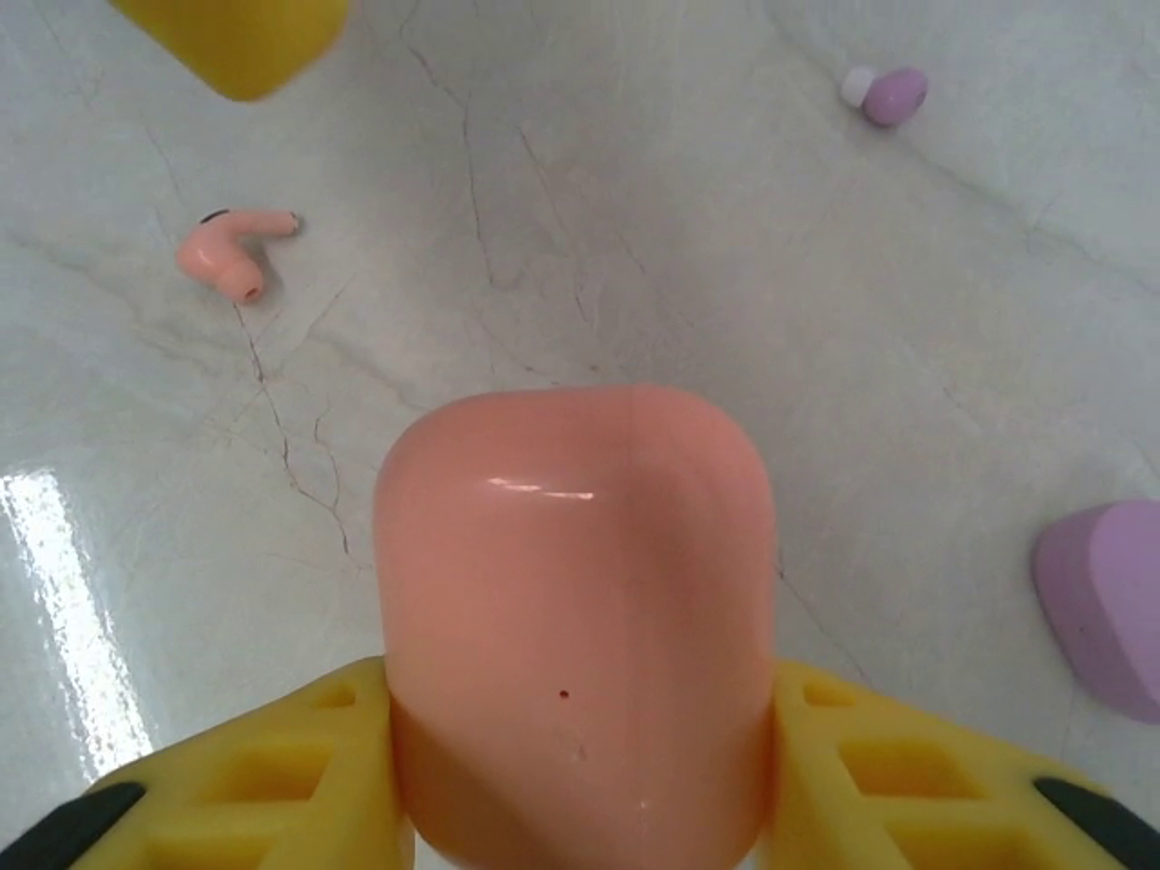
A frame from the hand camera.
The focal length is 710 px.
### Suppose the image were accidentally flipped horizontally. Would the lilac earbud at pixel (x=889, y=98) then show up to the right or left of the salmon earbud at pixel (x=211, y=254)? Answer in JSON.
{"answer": "left"}

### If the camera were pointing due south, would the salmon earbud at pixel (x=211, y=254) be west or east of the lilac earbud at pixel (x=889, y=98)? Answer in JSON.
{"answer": "east"}

